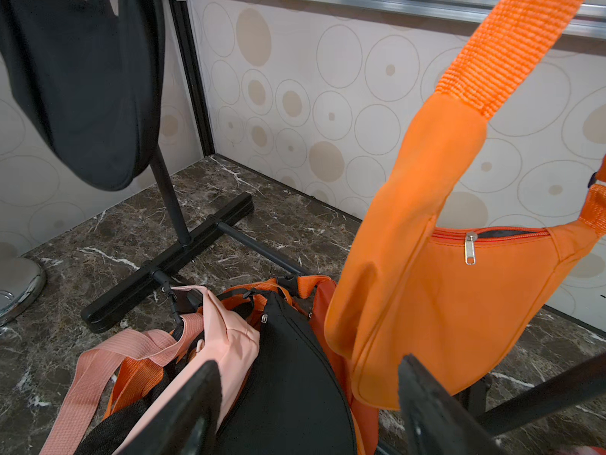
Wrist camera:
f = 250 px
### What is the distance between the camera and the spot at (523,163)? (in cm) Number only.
44.0

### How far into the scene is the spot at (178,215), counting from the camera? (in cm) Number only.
47.7

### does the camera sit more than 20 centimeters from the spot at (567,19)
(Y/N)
N

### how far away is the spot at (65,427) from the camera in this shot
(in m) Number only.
0.336

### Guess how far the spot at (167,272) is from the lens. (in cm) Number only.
50.0

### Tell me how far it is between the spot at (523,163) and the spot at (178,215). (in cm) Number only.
63.0

